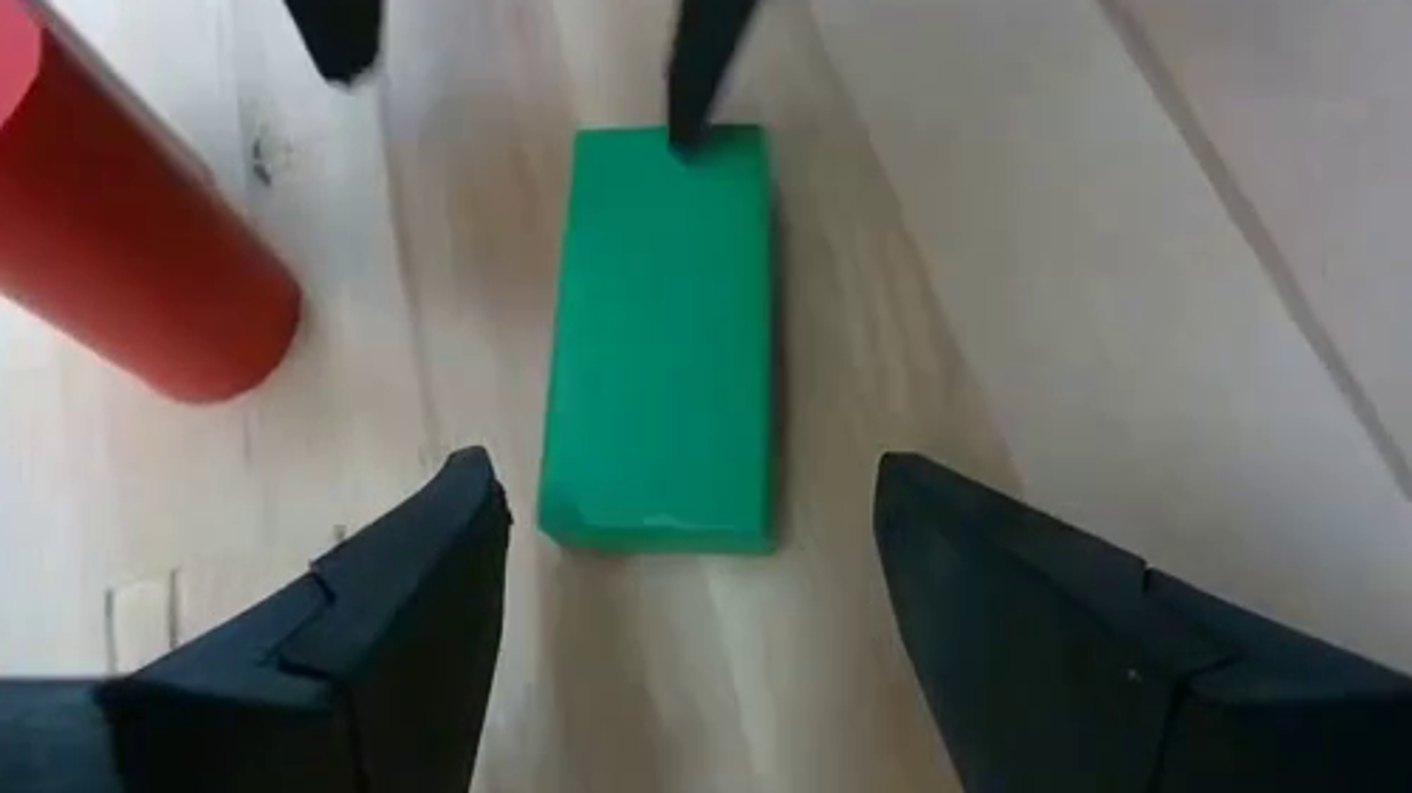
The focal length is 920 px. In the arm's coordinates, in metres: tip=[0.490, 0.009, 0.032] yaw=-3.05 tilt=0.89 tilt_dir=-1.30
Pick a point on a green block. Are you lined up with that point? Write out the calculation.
Green block: at (659, 433)
Where the gripper would land if lowered vertically: (696, 512)
Error right in the picture ≈ -0.004 m
Error up in the picture ≈ 0.010 m
Picture right, in the arm's axes = (cos(yaw), sin(yaw)) = (cos(-3.05), sin(-3.05)) = (-0.996, -0.091)
Picture up, in the arm's axes = (-sin(yaw), cos(yaw)) = (0.091, -0.996)
Move = error right × picture right + error up × picture up = -0.004 × (-0.996, -0.091) + 0.010 × (0.091, -0.996) = (0.005, -0.010) m
Goal = tip + move = (0.490, 0.009) + (0.005, -0.010) = (0.495, -0.001) m
Distance to move = √(0.005² + (-0.010)²) = 0.011 m
Lined up (within 0.02 m)? 0.011 < 0.02, so yes
